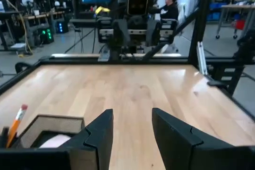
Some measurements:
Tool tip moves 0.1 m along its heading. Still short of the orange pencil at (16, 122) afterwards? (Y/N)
N
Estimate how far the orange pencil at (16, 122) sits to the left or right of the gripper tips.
left 138 mm
